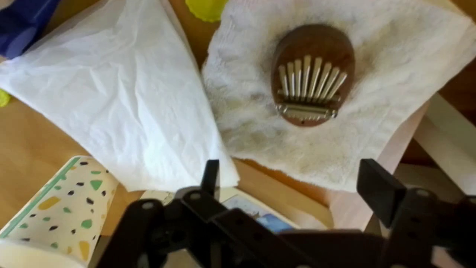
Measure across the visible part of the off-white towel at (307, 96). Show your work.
Physical span ≈ 15.5 cm
Opposite edges: (208, 96), (431, 96)
Apparent span = 431 − 208 = 223 px
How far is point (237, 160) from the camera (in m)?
0.28
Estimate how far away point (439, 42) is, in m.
0.16
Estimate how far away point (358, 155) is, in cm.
21.4
